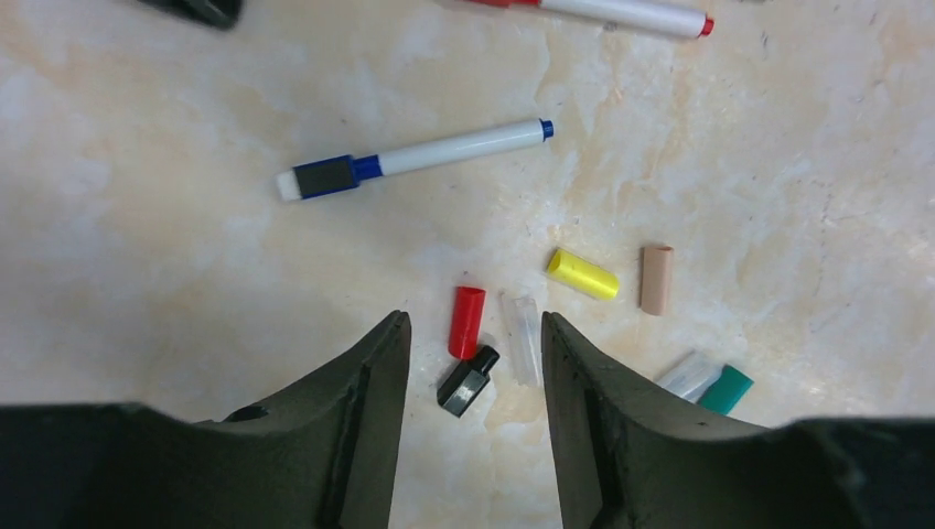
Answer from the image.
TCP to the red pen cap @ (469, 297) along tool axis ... 4 centimeters.
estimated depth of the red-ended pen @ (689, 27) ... 19 centimeters.
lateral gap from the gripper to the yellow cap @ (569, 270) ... Right: 4 centimeters.
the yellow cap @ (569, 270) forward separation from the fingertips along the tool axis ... 5 centimeters.
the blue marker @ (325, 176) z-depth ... 18 centimeters.
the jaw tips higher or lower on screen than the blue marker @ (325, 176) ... Lower.
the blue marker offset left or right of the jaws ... Left: 6 centimeters.
